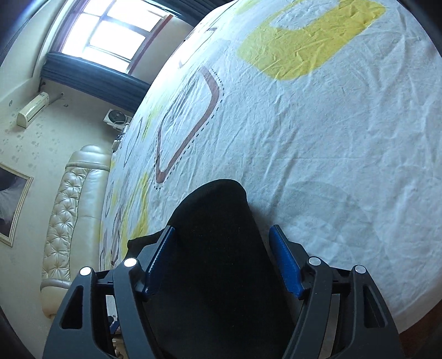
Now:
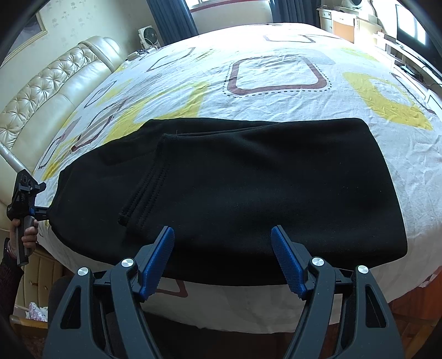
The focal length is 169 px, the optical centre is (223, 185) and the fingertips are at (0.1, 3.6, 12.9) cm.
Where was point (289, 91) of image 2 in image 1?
[187, 149]
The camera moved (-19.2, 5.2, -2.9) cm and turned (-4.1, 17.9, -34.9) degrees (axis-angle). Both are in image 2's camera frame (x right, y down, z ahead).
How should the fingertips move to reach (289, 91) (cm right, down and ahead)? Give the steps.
Match in image 1: (187, 149)
Lens distortion: too large to triangulate
Estimated depth ≈ 24.8 cm
Right of the camera ≈ 11.6 cm
Down from the camera ≈ -16.4 cm
Offset = (right, down, depth) − fingertips = (11.6, -16.4, 24.8) − (0.1, 3.6, 12.9) = (11.5, -20.0, 11.9) cm
Between the fingers? no
